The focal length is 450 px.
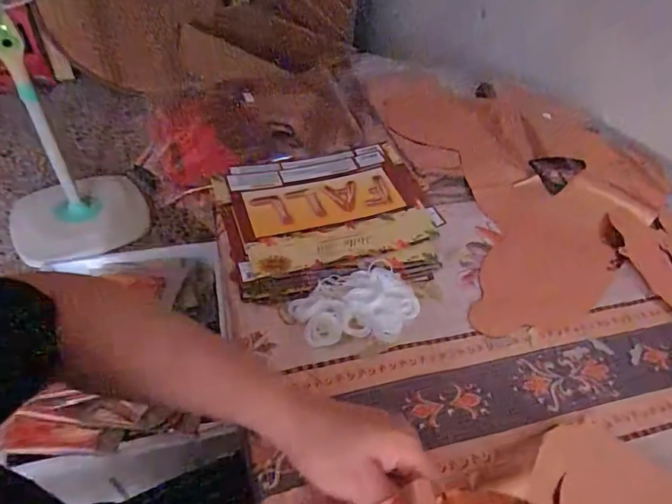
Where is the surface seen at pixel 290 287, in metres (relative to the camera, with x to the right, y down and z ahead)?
(-0.043, 0.034, 0.439)

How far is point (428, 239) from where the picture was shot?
18.49 inches

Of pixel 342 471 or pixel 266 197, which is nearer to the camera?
pixel 342 471

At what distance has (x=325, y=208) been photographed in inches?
19.63

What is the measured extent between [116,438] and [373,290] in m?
0.609

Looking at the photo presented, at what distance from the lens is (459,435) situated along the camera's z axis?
36.0 cm

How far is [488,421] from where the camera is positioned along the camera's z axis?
0.368 metres

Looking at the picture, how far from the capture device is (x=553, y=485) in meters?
0.324

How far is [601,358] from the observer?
41.1 centimetres

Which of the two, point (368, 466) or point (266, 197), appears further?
point (266, 197)

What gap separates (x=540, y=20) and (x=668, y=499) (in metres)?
0.534

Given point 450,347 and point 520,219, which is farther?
point 520,219

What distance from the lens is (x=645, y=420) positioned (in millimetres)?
367

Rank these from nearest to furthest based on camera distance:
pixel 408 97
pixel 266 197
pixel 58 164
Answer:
pixel 266 197
pixel 408 97
pixel 58 164

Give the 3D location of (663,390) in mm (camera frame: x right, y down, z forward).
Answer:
(297, 125, 386)

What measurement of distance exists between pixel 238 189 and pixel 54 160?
3.933 ft

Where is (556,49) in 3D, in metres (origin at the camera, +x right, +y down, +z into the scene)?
(0.307, -0.282, 0.603)

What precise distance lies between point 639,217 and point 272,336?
459 millimetres

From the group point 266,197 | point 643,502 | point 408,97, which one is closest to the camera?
point 643,502

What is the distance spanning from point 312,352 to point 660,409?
0.311m

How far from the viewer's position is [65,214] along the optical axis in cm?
149.9

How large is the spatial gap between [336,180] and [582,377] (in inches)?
12.91

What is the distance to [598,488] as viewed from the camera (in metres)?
0.323
